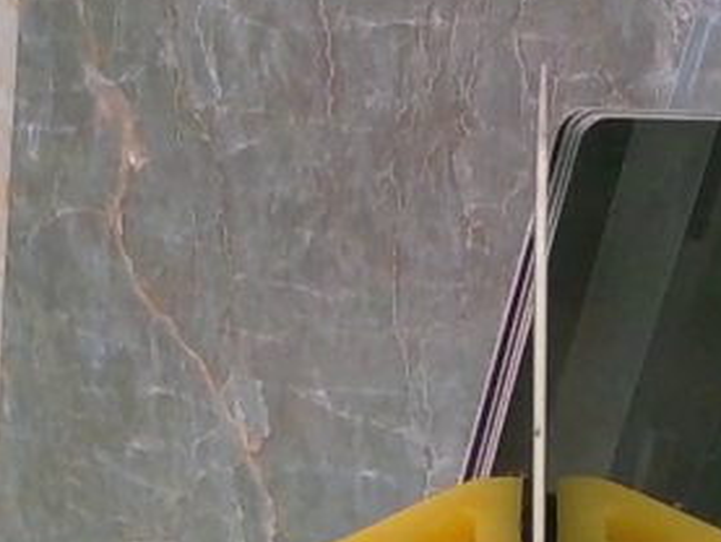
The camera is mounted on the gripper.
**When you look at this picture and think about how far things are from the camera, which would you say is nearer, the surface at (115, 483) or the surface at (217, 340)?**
the surface at (217, 340)

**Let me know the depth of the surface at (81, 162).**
0.343 metres

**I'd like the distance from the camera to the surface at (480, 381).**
0.277 metres

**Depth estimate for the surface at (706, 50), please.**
0.210 metres

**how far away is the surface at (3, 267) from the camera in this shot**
0.385 metres

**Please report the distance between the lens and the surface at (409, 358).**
0.289 metres

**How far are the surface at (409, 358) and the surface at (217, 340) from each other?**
0.072 metres

